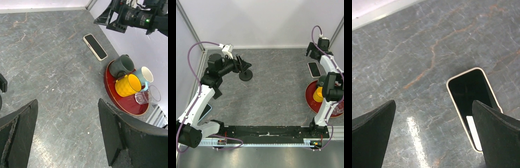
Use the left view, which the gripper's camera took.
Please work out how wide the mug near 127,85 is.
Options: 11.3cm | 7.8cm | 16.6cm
11.3cm
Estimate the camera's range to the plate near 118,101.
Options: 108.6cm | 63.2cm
63.2cm
